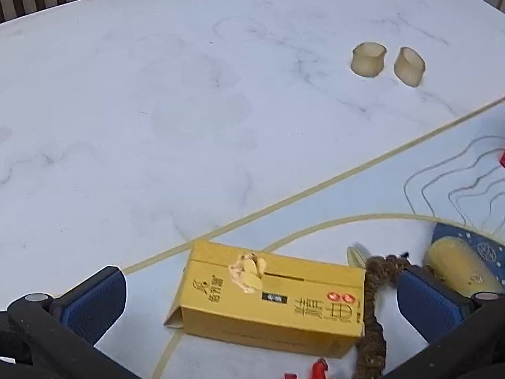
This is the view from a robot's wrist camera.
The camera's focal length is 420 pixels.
How far is the cardboard box at pixel <306, 309> from where the picture was taken?
[A] 3.7 inches [B] 2.2 inches [C] 6.1 inches [D] 10.0 inches
Answer: [C] 6.1 inches
